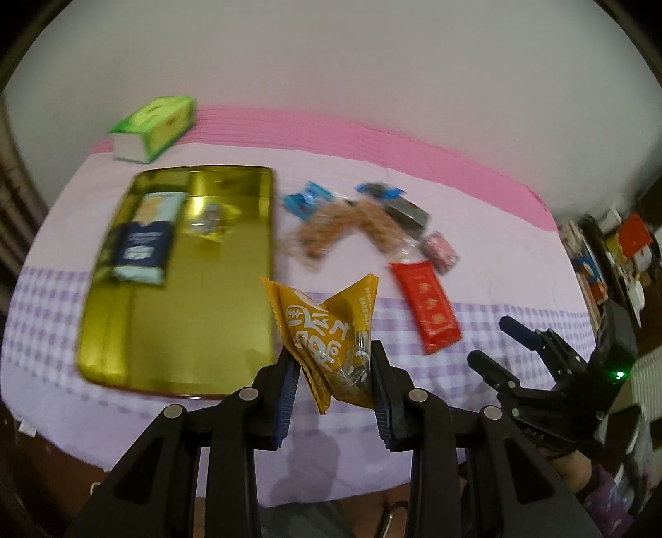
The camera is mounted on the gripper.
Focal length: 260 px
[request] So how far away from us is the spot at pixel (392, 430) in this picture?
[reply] 6.3 centimeters
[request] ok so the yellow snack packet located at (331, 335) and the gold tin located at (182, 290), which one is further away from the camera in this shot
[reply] The gold tin
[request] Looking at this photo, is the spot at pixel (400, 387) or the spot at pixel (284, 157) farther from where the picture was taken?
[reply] The spot at pixel (284, 157)
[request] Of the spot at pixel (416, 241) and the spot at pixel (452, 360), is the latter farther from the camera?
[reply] No
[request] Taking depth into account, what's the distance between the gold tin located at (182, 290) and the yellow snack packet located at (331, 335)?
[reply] 19.0 centimeters
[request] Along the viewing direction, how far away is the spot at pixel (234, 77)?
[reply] 34.0 centimeters
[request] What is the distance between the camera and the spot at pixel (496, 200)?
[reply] 47.4 centimeters
